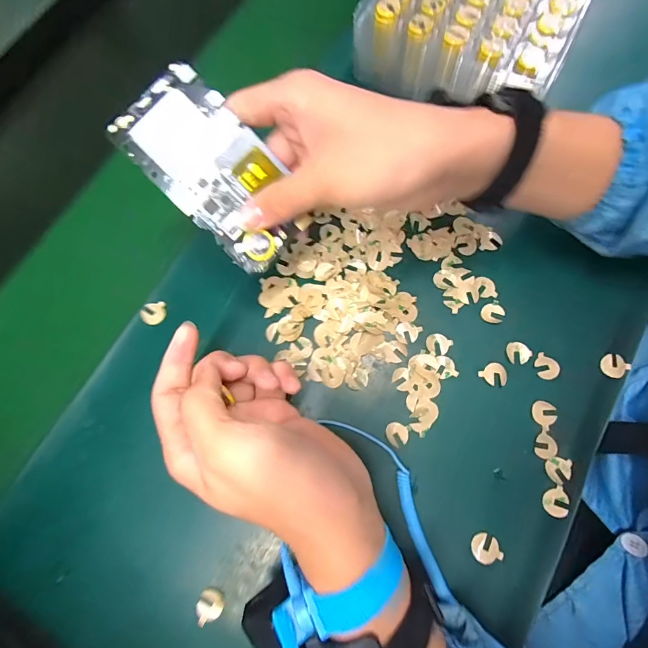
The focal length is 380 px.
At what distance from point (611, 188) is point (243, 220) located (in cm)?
23.0

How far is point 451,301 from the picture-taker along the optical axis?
0.31 m

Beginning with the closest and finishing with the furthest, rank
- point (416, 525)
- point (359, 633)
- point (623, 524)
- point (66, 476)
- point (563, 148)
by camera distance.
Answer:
point (359, 633) → point (563, 148) → point (416, 525) → point (66, 476) → point (623, 524)

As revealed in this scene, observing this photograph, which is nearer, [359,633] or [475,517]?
[359,633]

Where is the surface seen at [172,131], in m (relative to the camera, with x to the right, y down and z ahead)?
(-0.095, -0.121, 0.242)

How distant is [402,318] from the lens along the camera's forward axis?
0.31m

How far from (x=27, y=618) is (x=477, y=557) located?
302 millimetres

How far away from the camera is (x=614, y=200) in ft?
0.80

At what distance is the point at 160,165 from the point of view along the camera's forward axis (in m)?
0.24

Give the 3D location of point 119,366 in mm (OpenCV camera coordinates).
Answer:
(-163, 34, 305)

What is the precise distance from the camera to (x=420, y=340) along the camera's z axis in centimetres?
30.1

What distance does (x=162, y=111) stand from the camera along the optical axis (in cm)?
23.9

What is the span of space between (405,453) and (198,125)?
0.855ft

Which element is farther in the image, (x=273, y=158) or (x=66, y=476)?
(x=66, y=476)

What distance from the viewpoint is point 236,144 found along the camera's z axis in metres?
0.25

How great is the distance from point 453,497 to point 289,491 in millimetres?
144

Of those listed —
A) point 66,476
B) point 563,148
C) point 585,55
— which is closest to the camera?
point 563,148

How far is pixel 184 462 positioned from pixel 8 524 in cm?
19.7

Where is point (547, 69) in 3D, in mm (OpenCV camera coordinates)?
(175, -199, 301)

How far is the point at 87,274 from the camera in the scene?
1.280 ft

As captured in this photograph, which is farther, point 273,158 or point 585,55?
point 585,55

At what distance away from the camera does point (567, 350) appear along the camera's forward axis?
0.962ft

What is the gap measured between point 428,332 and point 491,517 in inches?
5.33
